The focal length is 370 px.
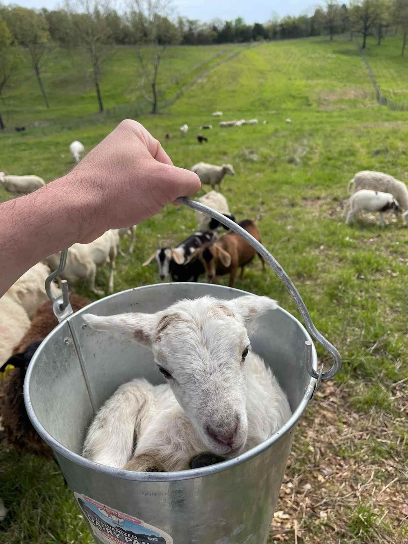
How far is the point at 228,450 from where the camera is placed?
1471 mm

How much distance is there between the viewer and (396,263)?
5.49m

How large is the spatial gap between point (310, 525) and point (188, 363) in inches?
70.4

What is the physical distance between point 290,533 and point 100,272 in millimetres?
4694

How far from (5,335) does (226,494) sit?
288cm

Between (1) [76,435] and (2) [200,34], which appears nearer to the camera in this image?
(1) [76,435]

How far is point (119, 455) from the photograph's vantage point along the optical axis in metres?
2.16

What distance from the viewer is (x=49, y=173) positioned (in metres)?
13.5

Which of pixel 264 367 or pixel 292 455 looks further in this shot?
pixel 292 455

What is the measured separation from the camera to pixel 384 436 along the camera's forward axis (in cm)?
305

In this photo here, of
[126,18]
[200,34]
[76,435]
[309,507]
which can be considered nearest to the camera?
[76,435]

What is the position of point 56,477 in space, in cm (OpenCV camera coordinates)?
(-114, 158, 285)

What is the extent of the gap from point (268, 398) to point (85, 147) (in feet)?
62.7

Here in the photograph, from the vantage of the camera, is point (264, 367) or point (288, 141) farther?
point (288, 141)

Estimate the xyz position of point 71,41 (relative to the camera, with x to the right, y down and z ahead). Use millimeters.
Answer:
(-12314, -21346, 34344)

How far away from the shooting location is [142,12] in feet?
98.8

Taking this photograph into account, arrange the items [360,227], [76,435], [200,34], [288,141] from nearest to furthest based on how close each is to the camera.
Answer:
[76,435]
[360,227]
[288,141]
[200,34]

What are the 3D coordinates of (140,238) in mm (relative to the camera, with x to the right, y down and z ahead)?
(-1272, -663, 7406)

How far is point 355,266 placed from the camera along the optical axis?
556 centimetres

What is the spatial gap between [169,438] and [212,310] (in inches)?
28.9

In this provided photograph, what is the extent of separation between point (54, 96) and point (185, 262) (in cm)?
4078

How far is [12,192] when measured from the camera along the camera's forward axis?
10.8m

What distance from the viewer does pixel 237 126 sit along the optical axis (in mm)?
21859
